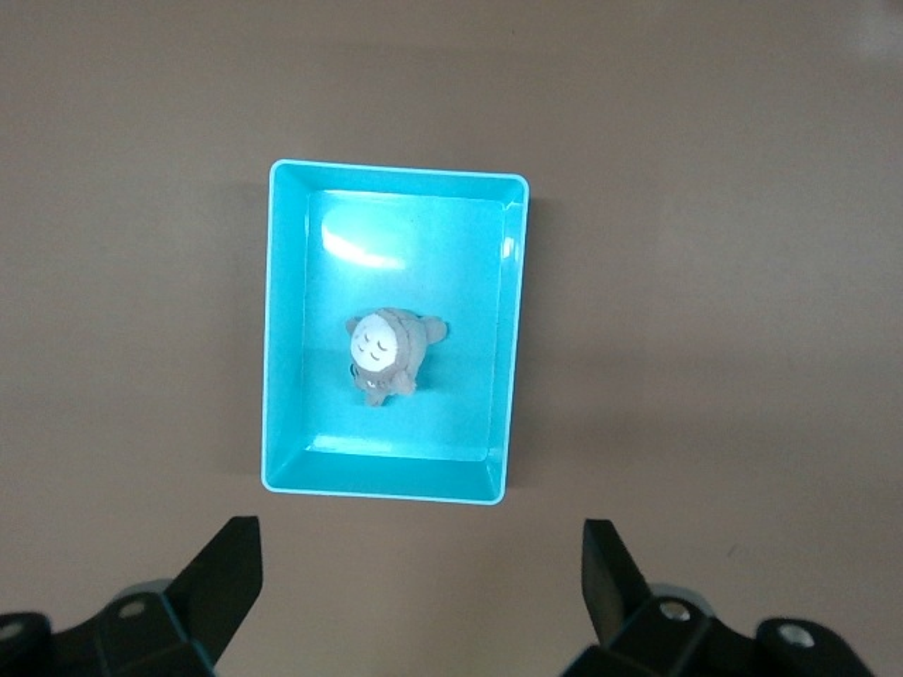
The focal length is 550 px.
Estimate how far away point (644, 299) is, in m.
0.626
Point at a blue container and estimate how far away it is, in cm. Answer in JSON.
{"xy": [364, 239], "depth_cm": 61.3}
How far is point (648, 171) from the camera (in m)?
0.609
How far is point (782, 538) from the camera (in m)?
0.664
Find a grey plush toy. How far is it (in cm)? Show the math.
Position in the image: (390, 339)
Endpoints: (385, 307), (412, 392)
Apparent span = √((412 - 385)² + (392 - 307)²) = 89 px
Actual span ≈ 9.2 cm
Distance from the camera = focal length · actual span / apparent span = 550 · 9.2 / 89 = 56.9 cm
